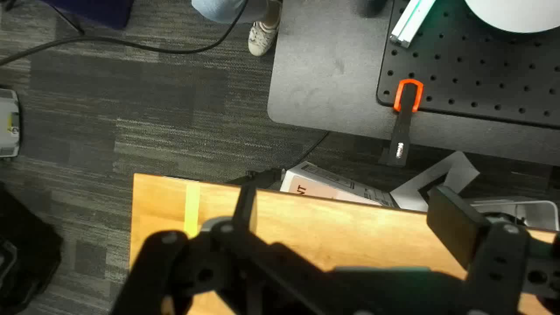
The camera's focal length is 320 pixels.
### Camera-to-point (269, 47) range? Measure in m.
1.3 meters

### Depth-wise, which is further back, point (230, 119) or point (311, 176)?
point (230, 119)

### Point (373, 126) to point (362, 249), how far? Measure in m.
0.2 meters

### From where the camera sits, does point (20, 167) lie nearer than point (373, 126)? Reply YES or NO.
NO

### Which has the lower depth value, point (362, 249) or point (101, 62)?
point (362, 249)

